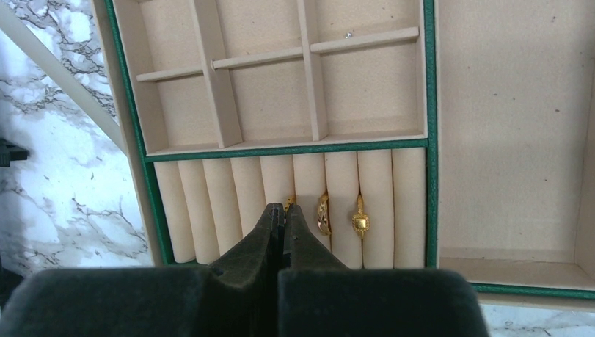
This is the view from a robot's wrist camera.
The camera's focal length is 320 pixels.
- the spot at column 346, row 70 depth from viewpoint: 14.7 cm
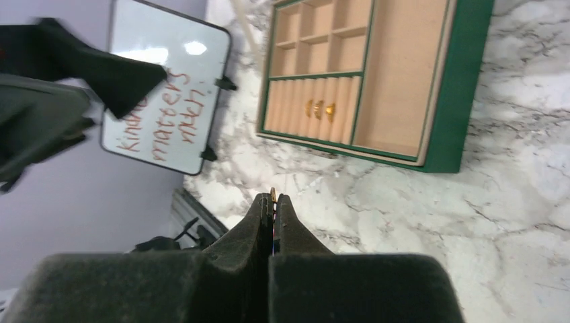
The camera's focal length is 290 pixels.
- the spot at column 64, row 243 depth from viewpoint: 66.7 cm
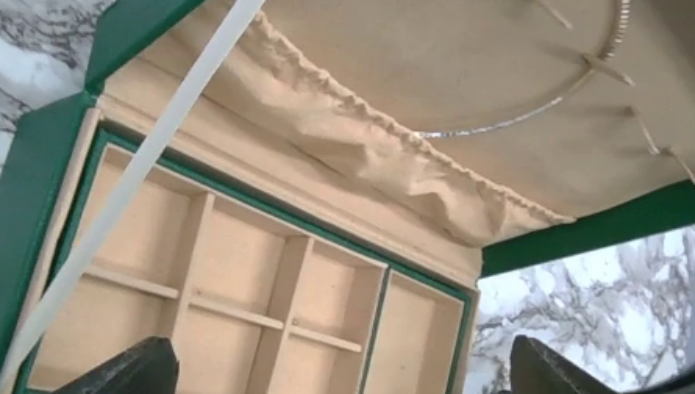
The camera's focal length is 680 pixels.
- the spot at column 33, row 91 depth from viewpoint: 27.2 cm
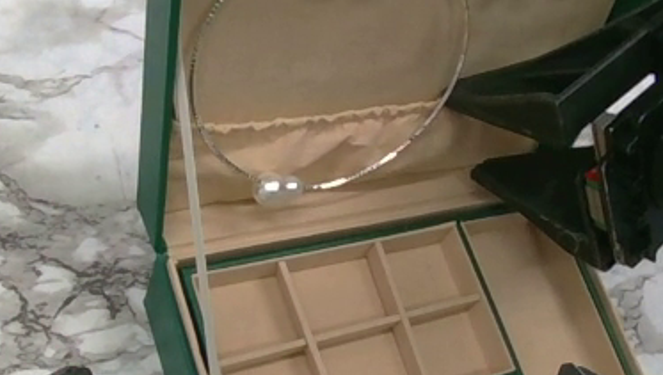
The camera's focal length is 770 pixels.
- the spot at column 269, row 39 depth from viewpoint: 30.4 cm
